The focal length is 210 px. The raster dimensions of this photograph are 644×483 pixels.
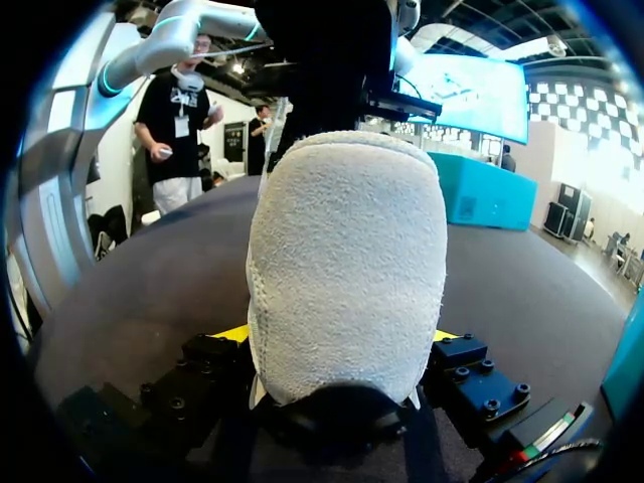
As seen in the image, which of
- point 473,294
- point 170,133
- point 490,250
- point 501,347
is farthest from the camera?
point 170,133

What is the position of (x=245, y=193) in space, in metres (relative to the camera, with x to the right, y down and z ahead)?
(-0.257, -0.151, 0.546)

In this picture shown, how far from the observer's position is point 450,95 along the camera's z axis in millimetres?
1077

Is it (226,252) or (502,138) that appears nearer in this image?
(226,252)

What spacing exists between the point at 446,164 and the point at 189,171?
3.765 ft

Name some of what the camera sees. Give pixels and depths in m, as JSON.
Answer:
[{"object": "shoe", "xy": [347, 253], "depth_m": 0.052}]

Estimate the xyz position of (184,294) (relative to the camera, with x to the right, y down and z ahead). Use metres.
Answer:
(-0.147, 0.046, 0.164)

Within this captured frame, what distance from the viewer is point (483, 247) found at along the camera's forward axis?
0.297 meters

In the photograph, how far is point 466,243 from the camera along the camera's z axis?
30.7cm

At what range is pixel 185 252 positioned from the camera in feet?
0.774

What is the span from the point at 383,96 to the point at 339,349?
5.10 inches

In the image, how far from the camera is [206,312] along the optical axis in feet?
0.490

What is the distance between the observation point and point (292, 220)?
0.178 feet

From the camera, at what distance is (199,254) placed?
235 mm

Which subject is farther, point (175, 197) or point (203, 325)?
point (175, 197)

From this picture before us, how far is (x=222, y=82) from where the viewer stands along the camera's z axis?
11.371 ft

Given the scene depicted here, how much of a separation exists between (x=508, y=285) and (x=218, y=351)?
29.4 centimetres

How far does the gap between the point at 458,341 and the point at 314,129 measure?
0.133 metres
